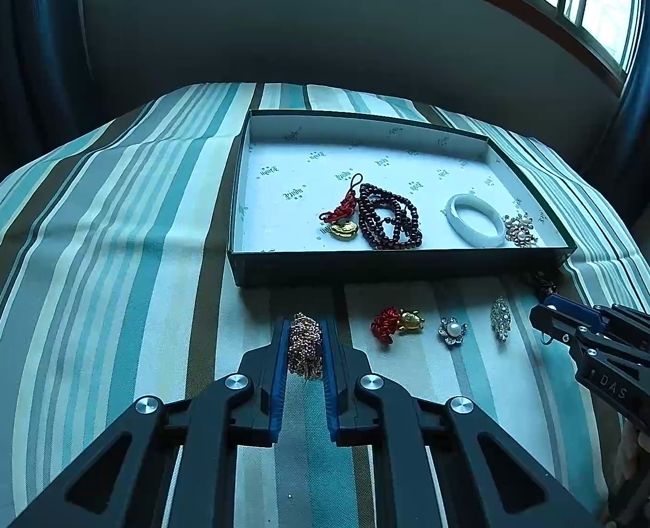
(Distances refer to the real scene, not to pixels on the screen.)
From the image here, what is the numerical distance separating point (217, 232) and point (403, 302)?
0.490 ft

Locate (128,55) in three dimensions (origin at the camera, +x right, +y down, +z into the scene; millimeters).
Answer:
(-534, -581, 510)

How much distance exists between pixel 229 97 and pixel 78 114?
1.582 feet

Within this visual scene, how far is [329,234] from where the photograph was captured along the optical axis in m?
0.23

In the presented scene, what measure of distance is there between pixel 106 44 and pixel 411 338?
97.5 cm

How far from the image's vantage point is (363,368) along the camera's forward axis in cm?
8.6

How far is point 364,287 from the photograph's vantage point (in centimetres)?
20.3

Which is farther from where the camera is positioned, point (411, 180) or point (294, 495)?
point (411, 180)

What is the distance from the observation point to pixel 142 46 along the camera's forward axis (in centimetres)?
50.3

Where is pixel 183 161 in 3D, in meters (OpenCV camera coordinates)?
(-0.151, -0.110, 0.271)

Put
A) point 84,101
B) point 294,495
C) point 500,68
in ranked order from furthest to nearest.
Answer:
point 500,68 → point 84,101 → point 294,495

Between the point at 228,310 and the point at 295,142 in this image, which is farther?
the point at 295,142

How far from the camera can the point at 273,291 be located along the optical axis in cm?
19.1

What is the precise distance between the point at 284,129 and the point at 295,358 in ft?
0.89

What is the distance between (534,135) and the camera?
81.7 centimetres

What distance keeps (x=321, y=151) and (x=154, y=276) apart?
0.710 ft

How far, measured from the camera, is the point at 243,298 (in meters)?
0.18

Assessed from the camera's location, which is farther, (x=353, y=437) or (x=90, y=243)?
(x=90, y=243)

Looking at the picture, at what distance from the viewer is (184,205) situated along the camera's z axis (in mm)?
229

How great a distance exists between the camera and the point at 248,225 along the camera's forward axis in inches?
8.71

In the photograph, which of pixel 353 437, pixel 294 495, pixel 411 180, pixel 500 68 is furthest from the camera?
pixel 500 68

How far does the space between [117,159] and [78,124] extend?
1.700ft

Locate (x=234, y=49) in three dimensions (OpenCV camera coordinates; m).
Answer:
(-0.225, -0.559, 0.578)
